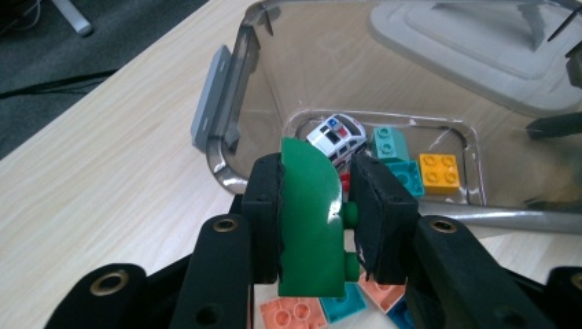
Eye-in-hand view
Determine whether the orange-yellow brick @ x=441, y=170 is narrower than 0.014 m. No.
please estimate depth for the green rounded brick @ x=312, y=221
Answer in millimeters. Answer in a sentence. The range from the camera to the green rounded brick @ x=312, y=221 is 92 mm.
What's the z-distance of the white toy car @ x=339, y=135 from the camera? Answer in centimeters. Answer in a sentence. The depth of the white toy car @ x=339, y=135 is 27.0 cm.
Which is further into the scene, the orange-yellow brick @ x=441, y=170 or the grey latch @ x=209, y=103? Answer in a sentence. In this photo, of the orange-yellow brick @ x=441, y=170 and the grey latch @ x=209, y=103, the more distant one is the orange-yellow brick.
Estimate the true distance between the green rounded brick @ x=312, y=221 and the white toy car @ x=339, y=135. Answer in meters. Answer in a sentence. The direct distance between the green rounded brick @ x=312, y=221 and the white toy car @ x=339, y=135 works out to 0.187 m.
